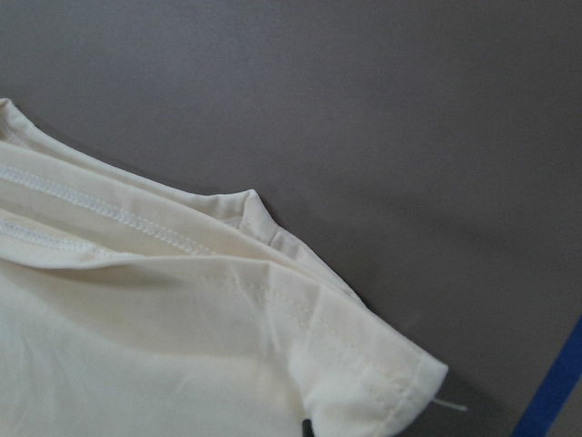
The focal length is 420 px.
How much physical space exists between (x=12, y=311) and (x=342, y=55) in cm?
21.2

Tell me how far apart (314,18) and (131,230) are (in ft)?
0.429

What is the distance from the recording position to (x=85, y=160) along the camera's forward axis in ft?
0.709

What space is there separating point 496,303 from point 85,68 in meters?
0.223

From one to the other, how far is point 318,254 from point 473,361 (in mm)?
75

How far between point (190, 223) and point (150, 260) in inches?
1.05

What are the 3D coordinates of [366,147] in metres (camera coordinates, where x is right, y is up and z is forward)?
(0.032, 0.030, 0.178)

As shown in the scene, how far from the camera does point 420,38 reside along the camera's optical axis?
0.565 feet

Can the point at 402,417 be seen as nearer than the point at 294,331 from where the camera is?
Yes

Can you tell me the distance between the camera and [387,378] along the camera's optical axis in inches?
6.13

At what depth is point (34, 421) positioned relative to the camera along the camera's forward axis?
0.732ft

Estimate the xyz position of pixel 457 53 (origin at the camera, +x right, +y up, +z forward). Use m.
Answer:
(0.066, 0.066, 0.168)

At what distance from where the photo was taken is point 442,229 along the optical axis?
0.559 ft

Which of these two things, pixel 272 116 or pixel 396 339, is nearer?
pixel 396 339

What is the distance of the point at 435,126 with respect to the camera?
0.171 meters

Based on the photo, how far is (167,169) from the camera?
0.669 feet

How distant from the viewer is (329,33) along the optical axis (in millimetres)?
183

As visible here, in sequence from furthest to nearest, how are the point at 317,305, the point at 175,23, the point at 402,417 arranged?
1. the point at 175,23
2. the point at 317,305
3. the point at 402,417

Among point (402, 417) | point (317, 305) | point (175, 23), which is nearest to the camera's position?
point (402, 417)

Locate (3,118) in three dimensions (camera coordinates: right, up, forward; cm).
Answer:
(-15.9, 5.4, 23.1)

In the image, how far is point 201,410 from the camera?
0.190 m

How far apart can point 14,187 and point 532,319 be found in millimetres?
256

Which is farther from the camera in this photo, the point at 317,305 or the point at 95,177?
the point at 95,177
